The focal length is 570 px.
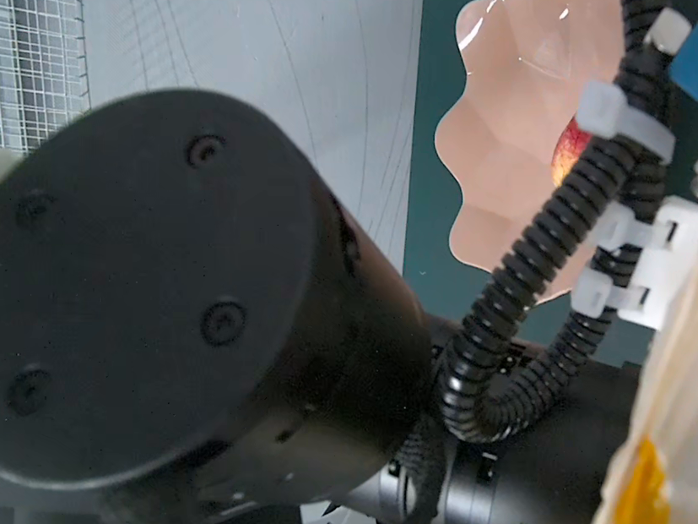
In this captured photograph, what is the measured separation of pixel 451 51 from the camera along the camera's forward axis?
644 millimetres

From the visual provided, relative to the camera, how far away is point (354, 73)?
29.52 inches

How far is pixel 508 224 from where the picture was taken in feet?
1.51

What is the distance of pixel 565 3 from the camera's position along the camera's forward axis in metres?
0.43

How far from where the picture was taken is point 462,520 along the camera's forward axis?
16.6cm

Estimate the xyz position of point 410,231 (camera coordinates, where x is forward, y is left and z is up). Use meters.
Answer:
(0.765, -0.086, 0.037)

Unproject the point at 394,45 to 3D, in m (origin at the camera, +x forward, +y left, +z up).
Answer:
(0.748, -0.065, 0.251)

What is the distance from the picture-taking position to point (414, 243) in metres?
0.75

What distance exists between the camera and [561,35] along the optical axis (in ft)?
1.44

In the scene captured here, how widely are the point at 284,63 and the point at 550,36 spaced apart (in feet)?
1.20

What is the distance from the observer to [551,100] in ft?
1.49
